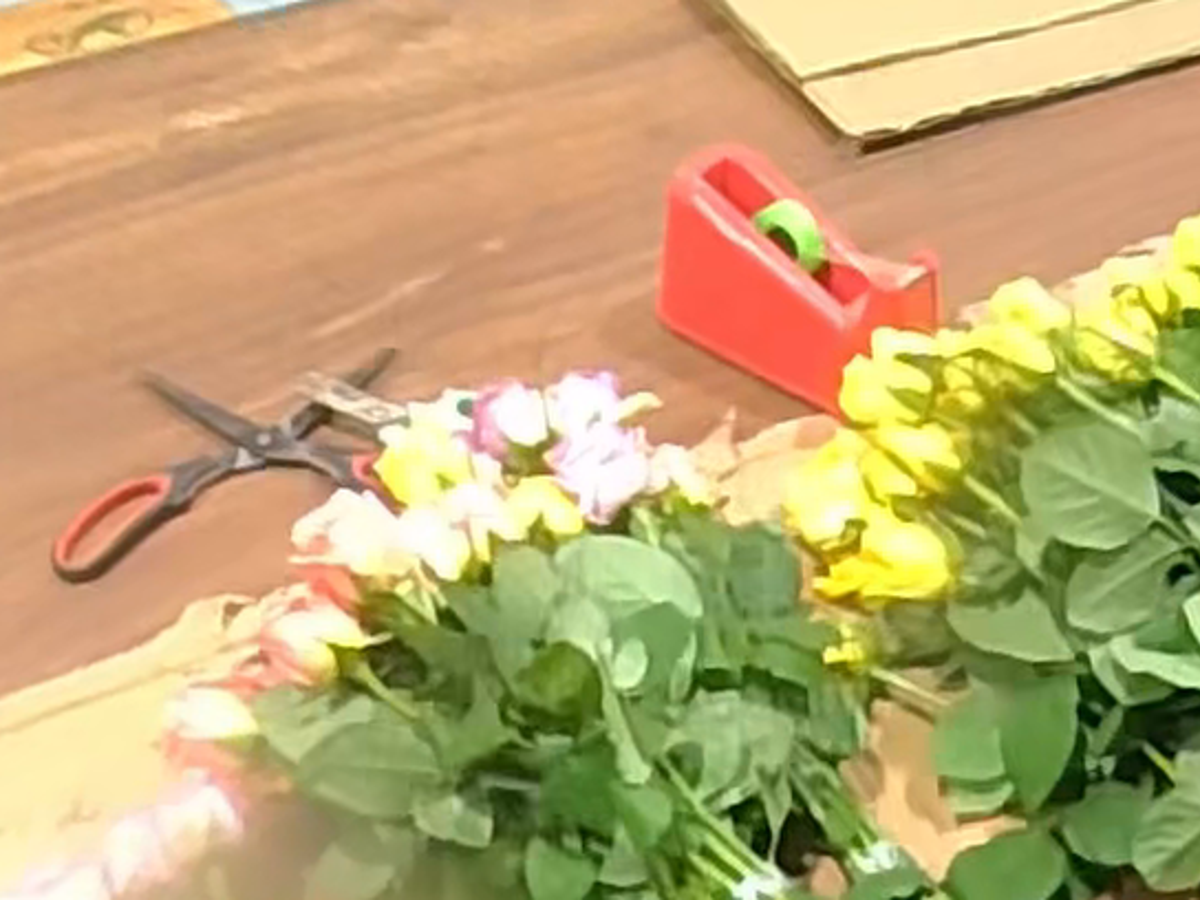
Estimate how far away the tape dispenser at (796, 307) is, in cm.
100.6
